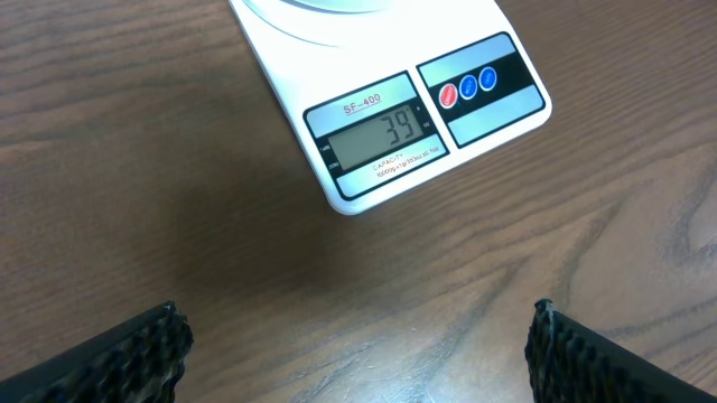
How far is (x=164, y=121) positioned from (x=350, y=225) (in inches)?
4.86

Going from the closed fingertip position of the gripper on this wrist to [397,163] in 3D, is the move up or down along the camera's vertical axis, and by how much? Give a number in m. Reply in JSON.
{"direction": "up", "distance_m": 0.055}

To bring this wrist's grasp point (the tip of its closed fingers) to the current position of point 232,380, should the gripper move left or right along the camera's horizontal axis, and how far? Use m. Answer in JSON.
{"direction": "left", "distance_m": 0.063}

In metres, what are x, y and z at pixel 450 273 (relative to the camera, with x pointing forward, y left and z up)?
(0.203, -0.050, -0.040)

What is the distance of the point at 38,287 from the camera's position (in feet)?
0.591

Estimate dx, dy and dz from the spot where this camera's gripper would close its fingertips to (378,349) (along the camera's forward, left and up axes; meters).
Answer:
(0.094, -0.009, -0.043)

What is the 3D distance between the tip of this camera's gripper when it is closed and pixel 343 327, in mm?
101

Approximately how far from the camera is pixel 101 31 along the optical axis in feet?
0.722

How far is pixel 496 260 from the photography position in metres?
0.208

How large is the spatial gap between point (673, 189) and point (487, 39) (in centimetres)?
15.5

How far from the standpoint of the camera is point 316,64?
0.668 feet

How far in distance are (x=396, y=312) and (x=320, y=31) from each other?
0.525 ft

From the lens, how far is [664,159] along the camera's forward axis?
9.36 inches

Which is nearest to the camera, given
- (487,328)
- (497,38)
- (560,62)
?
(487,328)

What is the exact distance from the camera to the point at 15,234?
185mm

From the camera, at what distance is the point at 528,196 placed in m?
0.220

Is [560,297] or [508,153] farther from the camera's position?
[508,153]

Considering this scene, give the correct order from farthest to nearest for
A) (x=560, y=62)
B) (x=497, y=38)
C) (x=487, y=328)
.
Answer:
(x=560, y=62)
(x=497, y=38)
(x=487, y=328)

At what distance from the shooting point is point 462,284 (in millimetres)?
202

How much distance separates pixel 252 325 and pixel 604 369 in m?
0.158

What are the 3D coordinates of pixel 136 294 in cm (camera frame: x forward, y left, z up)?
(18.4, 11.5, -4.7)

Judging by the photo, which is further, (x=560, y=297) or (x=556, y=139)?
(x=556, y=139)

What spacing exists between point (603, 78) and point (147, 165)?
0.978 ft

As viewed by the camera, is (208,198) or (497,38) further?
(497,38)

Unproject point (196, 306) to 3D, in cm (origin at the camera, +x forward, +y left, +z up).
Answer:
(18.6, 8.5, -5.3)

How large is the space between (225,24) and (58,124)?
11.3cm

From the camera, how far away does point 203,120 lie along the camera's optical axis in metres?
0.212
